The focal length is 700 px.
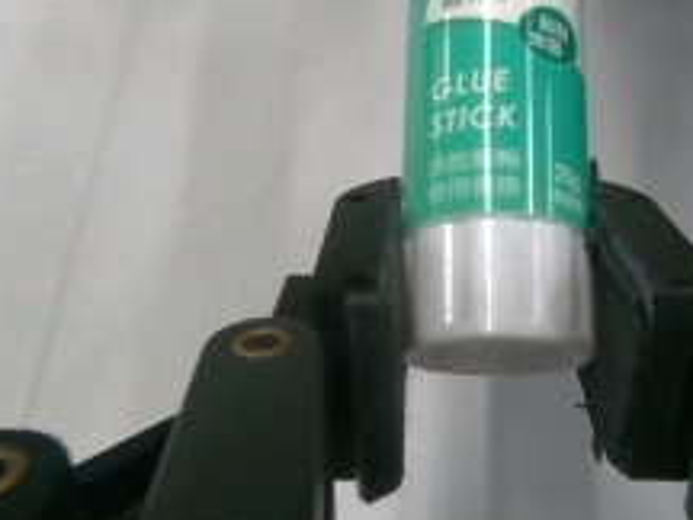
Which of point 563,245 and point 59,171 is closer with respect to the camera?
point 563,245

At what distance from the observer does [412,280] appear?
102 millimetres

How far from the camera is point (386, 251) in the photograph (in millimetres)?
94

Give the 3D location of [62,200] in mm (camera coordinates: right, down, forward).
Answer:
(-75, -16, 199)

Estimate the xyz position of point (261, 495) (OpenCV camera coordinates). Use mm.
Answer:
(-7, 20, 59)

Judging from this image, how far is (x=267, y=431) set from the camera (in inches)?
2.60

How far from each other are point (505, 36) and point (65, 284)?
13.3 centimetres

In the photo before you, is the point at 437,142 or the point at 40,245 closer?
the point at 437,142

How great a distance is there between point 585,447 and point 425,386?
4.3 centimetres

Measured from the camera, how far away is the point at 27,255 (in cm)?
19.3

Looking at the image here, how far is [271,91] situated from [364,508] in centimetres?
12.2

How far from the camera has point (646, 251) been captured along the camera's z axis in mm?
87

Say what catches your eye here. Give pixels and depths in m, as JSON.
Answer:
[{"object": "glue stick", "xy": [495, 113], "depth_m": 0.102}]

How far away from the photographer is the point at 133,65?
21.7cm

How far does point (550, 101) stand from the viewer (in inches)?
4.08

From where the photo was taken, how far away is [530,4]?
10.8 centimetres

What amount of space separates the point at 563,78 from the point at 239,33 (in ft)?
0.453

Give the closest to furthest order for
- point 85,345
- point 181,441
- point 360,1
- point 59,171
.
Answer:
1. point 181,441
2. point 85,345
3. point 59,171
4. point 360,1
